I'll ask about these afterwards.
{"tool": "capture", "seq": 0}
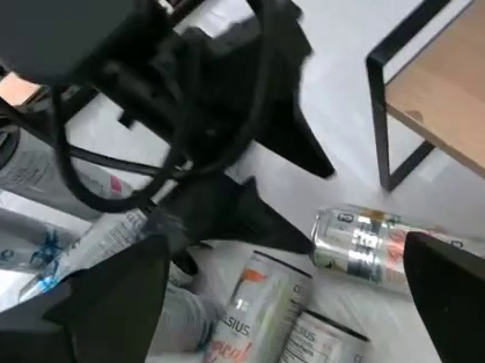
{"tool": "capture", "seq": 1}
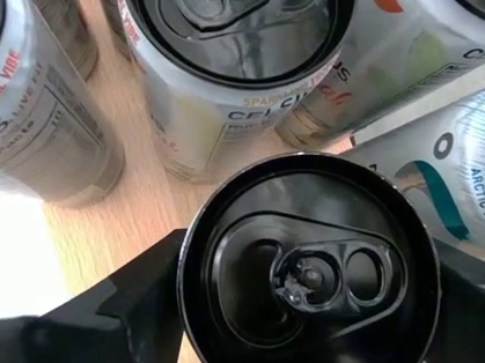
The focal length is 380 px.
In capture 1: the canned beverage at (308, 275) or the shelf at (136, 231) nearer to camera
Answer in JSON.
{"value": "canned beverage"}

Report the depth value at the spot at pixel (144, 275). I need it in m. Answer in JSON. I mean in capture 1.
{"value_m": 0.076}

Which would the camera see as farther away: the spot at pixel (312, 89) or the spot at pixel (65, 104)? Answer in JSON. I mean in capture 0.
{"value": "spot at pixel (65, 104)"}

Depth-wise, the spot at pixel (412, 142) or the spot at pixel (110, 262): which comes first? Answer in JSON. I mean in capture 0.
{"value": "spot at pixel (110, 262)"}

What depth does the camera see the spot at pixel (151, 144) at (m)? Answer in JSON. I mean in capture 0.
{"value_m": 0.462}

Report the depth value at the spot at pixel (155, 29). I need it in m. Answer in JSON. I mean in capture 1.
{"value_m": 0.082}

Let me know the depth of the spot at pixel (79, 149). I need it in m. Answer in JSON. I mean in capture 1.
{"value_m": 0.136}

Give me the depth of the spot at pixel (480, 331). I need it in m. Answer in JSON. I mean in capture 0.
{"value_m": 0.075}

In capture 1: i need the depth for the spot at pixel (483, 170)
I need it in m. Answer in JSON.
{"value_m": 0.089}

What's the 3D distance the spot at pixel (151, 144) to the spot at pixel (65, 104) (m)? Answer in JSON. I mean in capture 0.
{"value_m": 0.156}

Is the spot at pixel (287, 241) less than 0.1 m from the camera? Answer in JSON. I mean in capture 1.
{"value": true}

